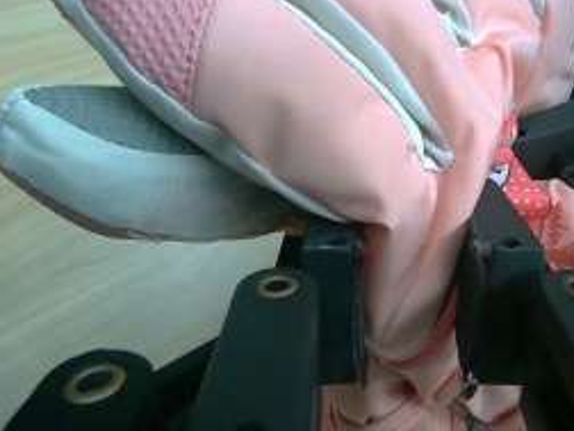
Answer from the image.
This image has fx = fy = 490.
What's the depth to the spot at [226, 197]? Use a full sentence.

The estimated depth of the spot at [226, 197] from the camera is 8.6 centimeters.

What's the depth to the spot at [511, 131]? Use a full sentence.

The estimated depth of the spot at [511, 131] from the camera is 9.2 centimeters.

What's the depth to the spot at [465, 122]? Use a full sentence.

The estimated depth of the spot at [465, 122] from the camera is 8.2 centimeters.

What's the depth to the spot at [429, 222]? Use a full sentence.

The estimated depth of the spot at [429, 222] from the camera is 8.5 centimeters.

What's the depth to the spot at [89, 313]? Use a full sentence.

The estimated depth of the spot at [89, 313] from the camera is 26.3 centimeters.

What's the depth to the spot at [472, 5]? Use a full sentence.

The estimated depth of the spot at [472, 5] from the camera is 8.6 centimeters.

